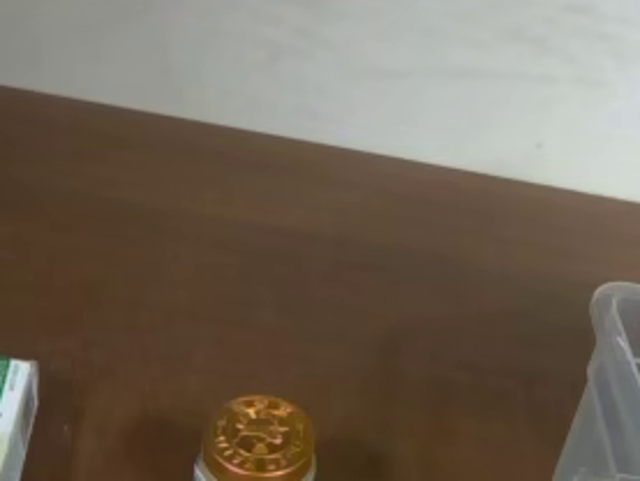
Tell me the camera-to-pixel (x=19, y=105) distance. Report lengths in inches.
Approx. 23.7 inches
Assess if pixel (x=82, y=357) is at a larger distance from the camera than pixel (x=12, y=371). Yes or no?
Yes
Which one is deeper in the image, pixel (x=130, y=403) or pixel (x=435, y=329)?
Pixel (x=435, y=329)
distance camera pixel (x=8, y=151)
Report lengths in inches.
Approx. 21.0 inches
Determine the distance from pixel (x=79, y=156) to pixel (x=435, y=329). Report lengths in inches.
Approx. 11.2 inches
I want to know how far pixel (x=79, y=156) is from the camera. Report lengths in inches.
Approx. 21.3 inches
